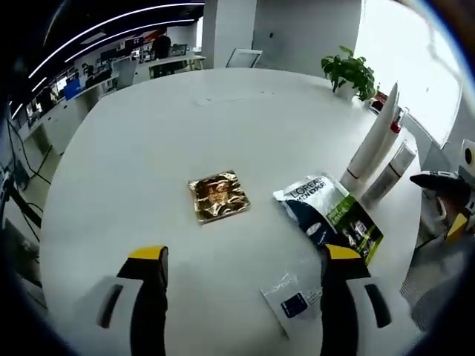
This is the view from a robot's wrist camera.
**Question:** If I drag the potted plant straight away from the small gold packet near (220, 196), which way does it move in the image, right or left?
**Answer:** right

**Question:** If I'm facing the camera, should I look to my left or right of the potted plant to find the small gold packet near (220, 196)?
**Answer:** right

